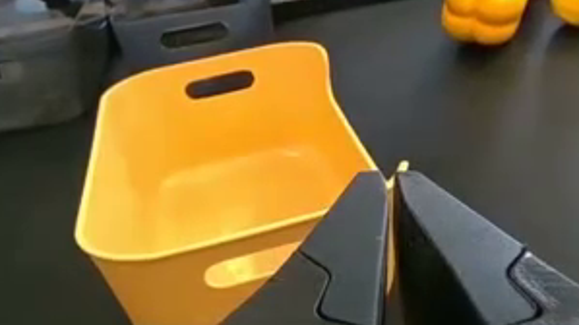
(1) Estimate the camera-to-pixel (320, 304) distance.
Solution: Close to 6.4 cm.
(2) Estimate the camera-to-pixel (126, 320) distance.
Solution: Close to 33.5 cm.
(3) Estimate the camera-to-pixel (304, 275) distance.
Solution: Close to 7.1 cm.
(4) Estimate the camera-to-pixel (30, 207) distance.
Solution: Close to 45.2 cm.
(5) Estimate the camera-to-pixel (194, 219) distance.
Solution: Close to 39.8 cm.
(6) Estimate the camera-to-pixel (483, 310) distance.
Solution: Close to 6.2 cm.
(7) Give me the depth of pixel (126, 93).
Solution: Around 40.8 cm.
